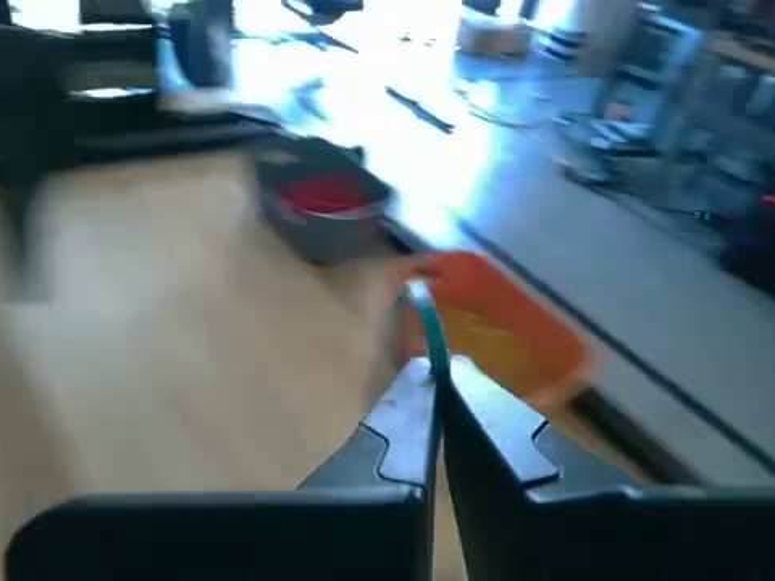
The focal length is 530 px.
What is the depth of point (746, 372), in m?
1.907
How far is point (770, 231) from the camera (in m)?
2.319
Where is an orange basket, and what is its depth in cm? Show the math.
Position in the image: (522, 346)
Edge pixels: (413, 262), (579, 393)
Span in the image = √((579 − 413)² + (393 − 262)²) = 211 px
True span ≈ 16.0 cm
Depth = focal length × true span / span in the image = 530 × 16.0 / 211 = 40.2 cm
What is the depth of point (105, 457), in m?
0.307
